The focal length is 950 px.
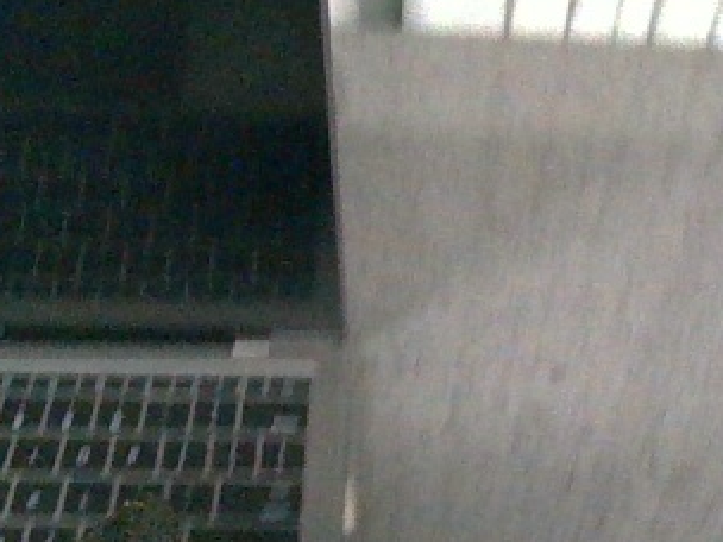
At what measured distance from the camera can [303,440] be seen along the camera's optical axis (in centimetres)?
38.1

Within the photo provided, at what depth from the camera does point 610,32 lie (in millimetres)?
564

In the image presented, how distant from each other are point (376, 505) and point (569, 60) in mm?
305

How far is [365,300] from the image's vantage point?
1.428 ft

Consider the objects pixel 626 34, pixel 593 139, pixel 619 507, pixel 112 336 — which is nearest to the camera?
pixel 619 507

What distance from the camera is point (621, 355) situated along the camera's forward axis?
0.41m

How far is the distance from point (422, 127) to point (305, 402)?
186 millimetres

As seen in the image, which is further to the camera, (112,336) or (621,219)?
(621,219)

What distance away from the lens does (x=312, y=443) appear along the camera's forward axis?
1.249 feet

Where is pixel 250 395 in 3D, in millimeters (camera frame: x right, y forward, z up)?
(-45, 395, -52)

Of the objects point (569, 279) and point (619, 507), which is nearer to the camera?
point (619, 507)

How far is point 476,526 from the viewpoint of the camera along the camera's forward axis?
0.36m

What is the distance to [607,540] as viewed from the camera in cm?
35.5

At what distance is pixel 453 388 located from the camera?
40.3 centimetres

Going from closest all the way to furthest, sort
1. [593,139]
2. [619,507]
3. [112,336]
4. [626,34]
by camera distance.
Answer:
1. [619,507]
2. [112,336]
3. [593,139]
4. [626,34]

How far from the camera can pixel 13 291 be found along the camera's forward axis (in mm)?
383

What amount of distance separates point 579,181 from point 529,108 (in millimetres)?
61

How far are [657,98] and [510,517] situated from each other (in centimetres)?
27.9

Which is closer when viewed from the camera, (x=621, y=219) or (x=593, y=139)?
(x=621, y=219)

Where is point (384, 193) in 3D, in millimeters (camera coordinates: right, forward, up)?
(12, 480, 38)

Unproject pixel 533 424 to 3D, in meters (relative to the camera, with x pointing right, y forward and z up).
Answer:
(0.072, 0.390, -0.064)

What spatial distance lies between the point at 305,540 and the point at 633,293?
193 millimetres

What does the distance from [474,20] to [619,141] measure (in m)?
0.12
